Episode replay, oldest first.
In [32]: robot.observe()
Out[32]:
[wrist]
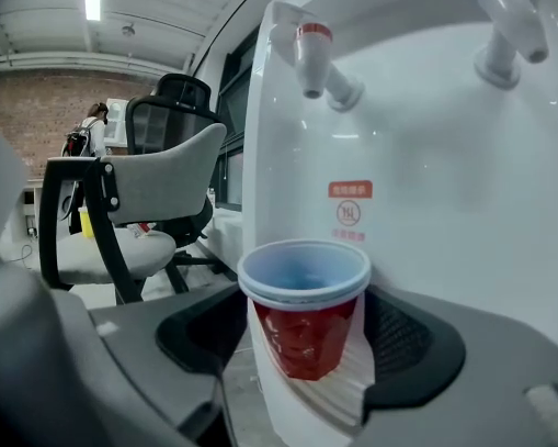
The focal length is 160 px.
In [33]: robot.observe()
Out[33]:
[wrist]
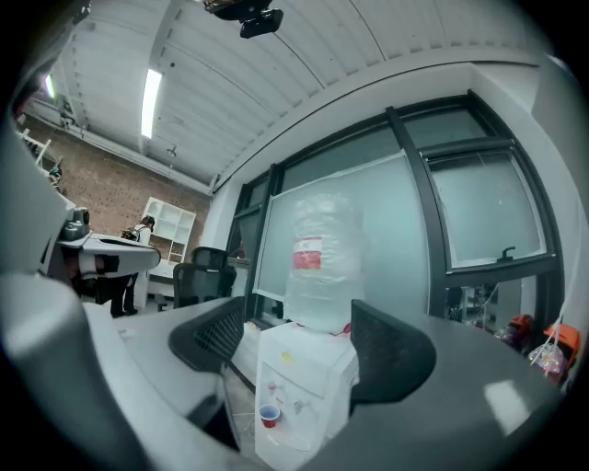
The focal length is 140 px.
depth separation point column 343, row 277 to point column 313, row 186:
1.062 meters.
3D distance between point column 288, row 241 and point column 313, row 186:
0.644 meters.
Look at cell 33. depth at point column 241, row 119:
1.512 meters.
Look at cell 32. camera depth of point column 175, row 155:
0.302 meters.
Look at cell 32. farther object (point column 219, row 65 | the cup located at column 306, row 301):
Point column 219, row 65.
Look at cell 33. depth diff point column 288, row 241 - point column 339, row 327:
1.078 meters.
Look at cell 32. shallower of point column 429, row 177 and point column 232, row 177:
Point column 429, row 177.
